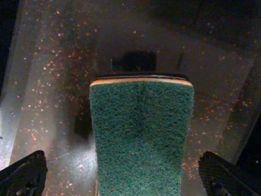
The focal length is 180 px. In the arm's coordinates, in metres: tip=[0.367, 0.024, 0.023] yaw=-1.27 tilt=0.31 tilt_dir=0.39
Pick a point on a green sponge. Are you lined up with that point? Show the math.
Green sponge: at (141, 135)
Going straight down, the gripper lands at: (121, 159)
Offset right in the image ≈ 0.010 m
Offset up in the image ≈ 0.014 m
Image right, in the arm's axes = (cos(yaw), sin(yaw)) = (cos(-1.27), sin(-1.27)) = (0.296, -0.955)
Image up, in the arm's axes = (-sin(yaw), cos(yaw)) = (0.955, 0.296)
Move = offset right × image right + offset up × image up = 0.010 × (0.296, -0.955) + 0.014 × (0.955, 0.296) = (0.016, -0.005) m
Target = tip + move = (0.367, 0.024) + (0.016, -0.005) = (0.383, 0.019) m
Length of the move = √(0.016² + (-0.005)²) = 0.017 m
Lined up (within 0.02 m)? 0.017 < 0.02, so yes
